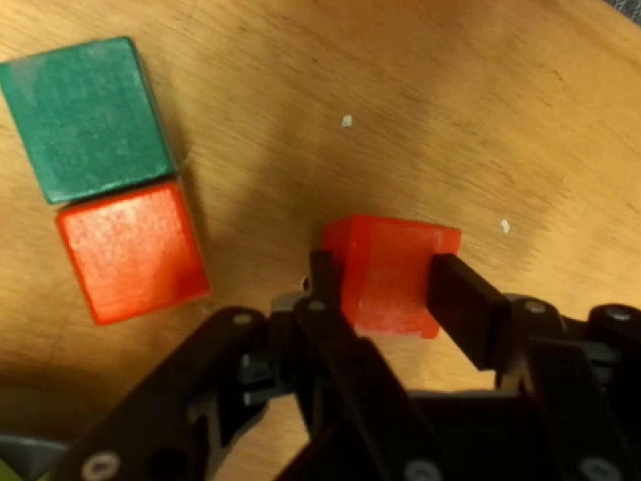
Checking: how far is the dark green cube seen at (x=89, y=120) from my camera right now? 136 millimeters
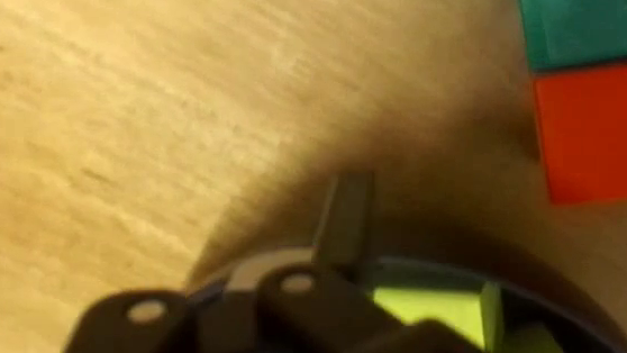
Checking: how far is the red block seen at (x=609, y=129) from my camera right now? 205 millimeters
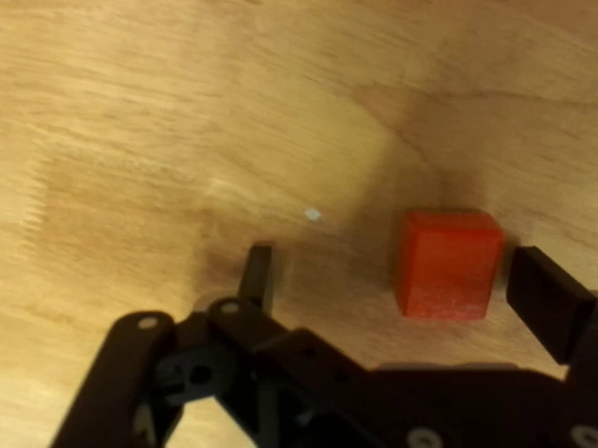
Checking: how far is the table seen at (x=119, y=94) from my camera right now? 141 millimeters
